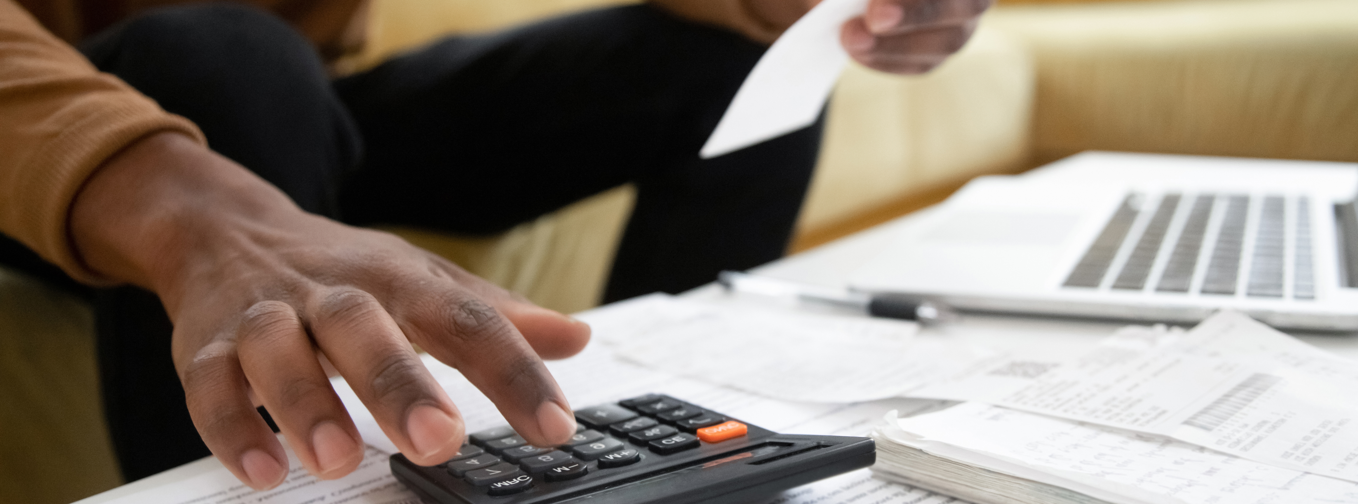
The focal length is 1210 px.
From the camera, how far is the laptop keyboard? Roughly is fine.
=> 0.66 m
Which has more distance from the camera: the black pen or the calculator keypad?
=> the black pen
